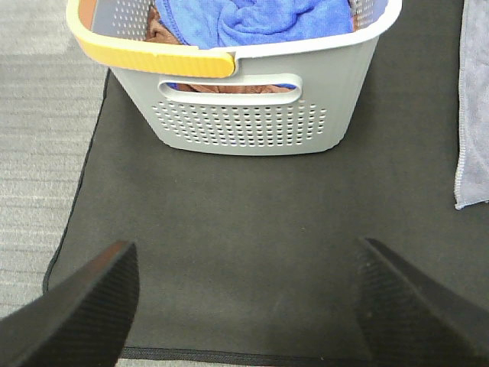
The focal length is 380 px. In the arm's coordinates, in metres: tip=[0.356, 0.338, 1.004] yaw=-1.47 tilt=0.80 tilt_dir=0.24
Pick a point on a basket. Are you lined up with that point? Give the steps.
Basket: at (306, 118)
Spot straight below the gripper: (273, 314)
Gap right in the image ≈ 0.039 m
Gap up in the image ≈ 0.170 m
Image right, in the arm's axes = (cos(yaw), sin(yaw)) = (cos(-1.47), sin(-1.47)) = (0.101, -0.995)
Image up, in the arm's axes = (-sin(yaw), cos(yaw)) = (0.995, 0.101)
Move = gap right × image right + gap up × image up = 0.039 × (0.101, -0.995) + 0.170 × (0.995, 0.101) = (0.173, -0.022) m
New position = tip + move = (0.356, 0.338) + (0.173, -0.022) = (0.529, 0.316) m
Distance to move = √(0.173² + (-0.022)²) = 0.174 m
Lined up (within 0.02 m)? 0.174 ≥ 0.02, so no
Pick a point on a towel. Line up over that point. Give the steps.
Towel: at (472, 170)
Spot straight below the gripper: (273, 314)
Gap right in the image ≈ 0.217 m
Gap up in the image ≈ 0.147 m
Image right, in the arm's axes = (cos(yaw), sin(yaw)) = (cos(-1.47), sin(-1.47)) = (0.101, -0.995)
Image up, in the arm's axes = (-sin(yaw), cos(yaw)) = (0.995, 0.101)
Move = gap right × image right + gap up × image up = 0.217 × (0.101, -0.995) + 0.147 × (0.995, 0.101) = (0.168, -0.201) m
New position = tip + move = (0.356, 0.338) + (0.168, -0.201) = (0.524, 0.137) m
Distance to move = √(0.168² + (-0.201)²) = 0.262 m
Lined up before the move (within 0.02 m)? 0.262 ≥ 0.02, so no
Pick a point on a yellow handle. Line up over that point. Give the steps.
Yellow handle: at (112, 51)
Spot straight below the gripper: (273, 314)
Gap right in the image ≈ -0.109 m
Gap up in the image ≈ 0.175 m
Image right, in the arm's axes = (cos(yaw), sin(yaw)) = (cos(-1.47), sin(-1.47)) = (0.101, -0.995)
Image up, in the arm's axes = (-sin(yaw), cos(yaw)) = (0.995, 0.101)
Move = gap right × image right + gap up × image up = -0.109 × (0.101, -0.995) + 0.175 × (0.995, 0.101) = (0.163, 0.126) m
New position = tip + move = (0.356, 0.338) + (0.163, 0.126) = (0.519, 0.464) m
Distance to move = √(0.163² + 0.126²) = 0.206 m
Lined up before the move (within 0.02 m)? 0.206 ≥ 0.02, so no
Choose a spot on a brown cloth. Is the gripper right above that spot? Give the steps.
Brown cloth: at (158, 34)
Spot straight below the gripper: (273, 314)
Gap right in the image ≈ -0.125 m
Gap up in the image ≈ 0.304 m
Image right, in the arm's axes = (cos(yaw), sin(yaw)) = (cos(-1.47), sin(-1.47)) = (0.101, -0.995)
Image up, in the arm's axes = (-sin(yaw), cos(yaw)) = (0.995, 0.101)
Move = gap right × image right + gap up × image up = -0.125 × (0.101, -0.995) + 0.304 × (0.995, 0.101) = (0.290, 0.155) m
New position = tip + move = (0.356, 0.338) + (0.290, 0.155) = (0.646, 0.493) m
Distance to move = √(0.290² + 0.155²) = 0.329 m
Lined up (within 0.02 m)? 0.329 ≥ 0.02, so no
